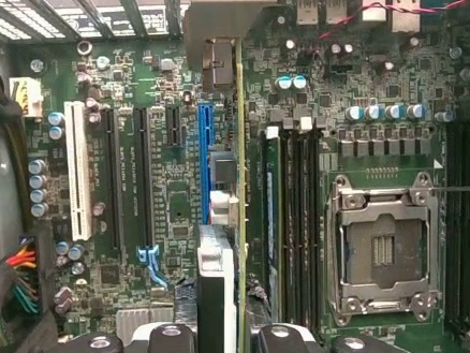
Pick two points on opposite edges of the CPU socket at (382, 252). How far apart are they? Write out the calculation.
Actual size ≈ 8.5 cm
Endpoints: (380, 188), (385, 313)
Size in the image = √((385 − 380)² + (313 − 188)²) = 125 px
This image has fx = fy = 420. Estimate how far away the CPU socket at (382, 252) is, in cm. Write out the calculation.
Distance from the camera = focal length × actual size ÷ size in the image = 420 × 8.5 ÷ 125 = 28.6 cm
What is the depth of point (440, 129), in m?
0.28
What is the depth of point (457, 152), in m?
0.28
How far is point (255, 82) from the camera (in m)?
0.27
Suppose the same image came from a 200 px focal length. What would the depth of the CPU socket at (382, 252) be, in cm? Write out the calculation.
Distance from the camera = focal length × actual size ÷ size in the image = 200 × 8.5 ÷ 125 = 13.6 cm
